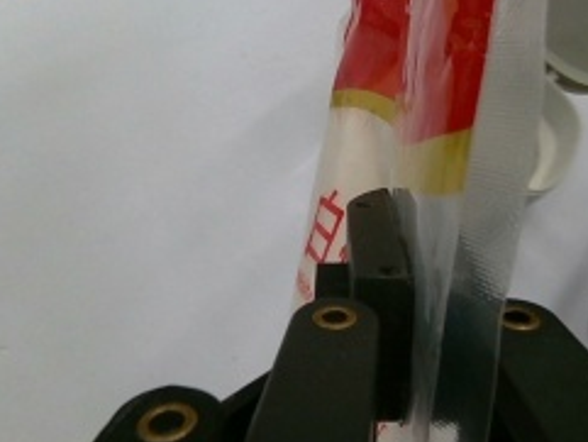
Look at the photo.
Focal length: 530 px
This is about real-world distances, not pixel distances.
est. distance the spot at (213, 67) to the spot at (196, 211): 9.9 cm
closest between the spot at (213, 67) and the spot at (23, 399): the spot at (23, 399)
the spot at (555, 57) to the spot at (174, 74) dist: 21.3 cm
